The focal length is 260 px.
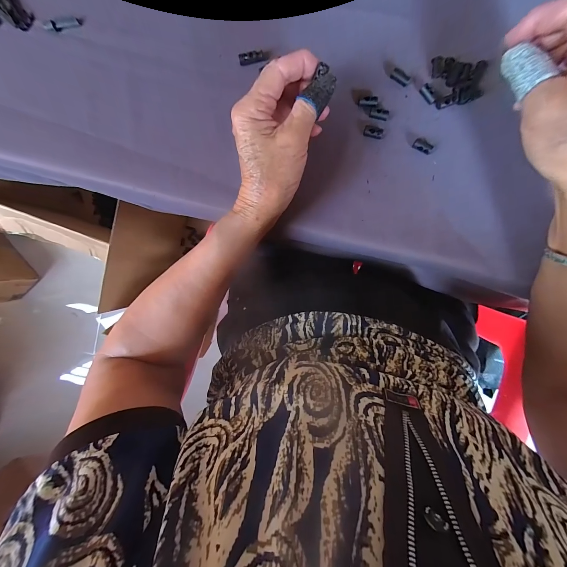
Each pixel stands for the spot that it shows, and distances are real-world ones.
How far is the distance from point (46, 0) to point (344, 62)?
0.32 metres

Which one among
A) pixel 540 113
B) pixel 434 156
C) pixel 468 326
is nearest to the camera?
pixel 540 113

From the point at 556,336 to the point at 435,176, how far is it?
0.19 meters

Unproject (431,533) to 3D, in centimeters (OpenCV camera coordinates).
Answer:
(7.2, 12.2, 12.7)

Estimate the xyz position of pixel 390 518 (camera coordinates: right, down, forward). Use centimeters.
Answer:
(5.4, 11.8, 13.1)

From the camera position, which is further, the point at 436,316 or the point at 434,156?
the point at 436,316

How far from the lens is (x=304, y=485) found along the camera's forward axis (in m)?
0.14

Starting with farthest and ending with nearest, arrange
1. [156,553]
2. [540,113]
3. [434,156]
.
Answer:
[434,156] > [540,113] > [156,553]

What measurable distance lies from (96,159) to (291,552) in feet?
1.22

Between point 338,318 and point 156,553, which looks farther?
point 338,318

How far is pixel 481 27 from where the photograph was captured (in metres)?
0.25

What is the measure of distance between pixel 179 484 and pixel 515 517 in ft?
0.60

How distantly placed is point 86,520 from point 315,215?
27.6cm

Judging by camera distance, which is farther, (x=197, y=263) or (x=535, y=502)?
(x=197, y=263)

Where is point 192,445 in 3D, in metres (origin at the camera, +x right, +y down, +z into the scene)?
(-0.061, 0.108, 0.174)

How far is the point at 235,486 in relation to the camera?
0.467 feet

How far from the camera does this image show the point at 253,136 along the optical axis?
8.10 inches

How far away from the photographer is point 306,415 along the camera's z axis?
0.571 feet

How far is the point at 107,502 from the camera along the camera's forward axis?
144 mm

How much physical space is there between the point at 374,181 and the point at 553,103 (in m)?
0.13

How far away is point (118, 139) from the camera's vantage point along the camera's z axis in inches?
10.89

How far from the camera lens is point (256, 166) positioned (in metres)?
0.21

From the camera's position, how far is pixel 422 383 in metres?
0.22
